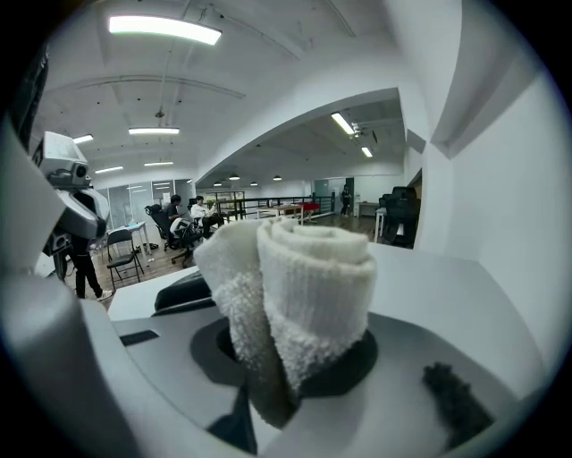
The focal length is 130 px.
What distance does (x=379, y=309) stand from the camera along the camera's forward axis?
227 mm

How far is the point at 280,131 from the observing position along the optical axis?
198.5cm

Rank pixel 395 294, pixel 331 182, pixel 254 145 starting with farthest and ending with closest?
pixel 331 182
pixel 254 145
pixel 395 294

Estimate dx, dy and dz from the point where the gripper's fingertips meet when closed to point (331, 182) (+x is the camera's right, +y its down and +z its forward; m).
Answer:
(1.746, -1.962, 5.008)

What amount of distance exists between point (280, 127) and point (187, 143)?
4933mm

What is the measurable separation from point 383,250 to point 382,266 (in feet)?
0.498

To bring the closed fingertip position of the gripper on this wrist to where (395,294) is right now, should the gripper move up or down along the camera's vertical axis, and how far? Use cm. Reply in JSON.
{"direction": "down", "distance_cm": 10.5}

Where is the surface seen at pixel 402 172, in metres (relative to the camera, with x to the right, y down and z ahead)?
(4.410, -2.237, 4.008)

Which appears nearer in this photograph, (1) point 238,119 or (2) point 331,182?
(1) point 238,119

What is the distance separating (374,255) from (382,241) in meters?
2.748

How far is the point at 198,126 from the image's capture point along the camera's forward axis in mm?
3242

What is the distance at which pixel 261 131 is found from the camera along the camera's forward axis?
205.3 centimetres

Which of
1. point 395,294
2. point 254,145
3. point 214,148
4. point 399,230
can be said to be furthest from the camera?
point 214,148

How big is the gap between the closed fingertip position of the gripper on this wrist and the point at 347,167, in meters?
6.272

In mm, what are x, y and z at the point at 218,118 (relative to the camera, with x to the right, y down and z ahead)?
(-2075, -3345, 3071)

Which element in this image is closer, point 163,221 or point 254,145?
point 163,221

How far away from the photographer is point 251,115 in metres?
2.193

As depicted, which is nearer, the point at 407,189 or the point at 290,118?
the point at 407,189

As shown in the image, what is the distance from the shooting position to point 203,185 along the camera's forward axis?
5297 mm

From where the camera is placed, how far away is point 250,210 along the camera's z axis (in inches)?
171.15

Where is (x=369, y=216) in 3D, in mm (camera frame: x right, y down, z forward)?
(3491, -574, 5232)

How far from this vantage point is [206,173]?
4.474m

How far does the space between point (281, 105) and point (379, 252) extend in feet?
7.999

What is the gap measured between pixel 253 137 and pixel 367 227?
4.005m

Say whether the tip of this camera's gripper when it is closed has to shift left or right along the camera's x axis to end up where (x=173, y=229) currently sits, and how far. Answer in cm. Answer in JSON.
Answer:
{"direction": "left", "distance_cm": 181.5}

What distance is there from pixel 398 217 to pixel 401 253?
1.500 metres

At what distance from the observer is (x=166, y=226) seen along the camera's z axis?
1.745 meters
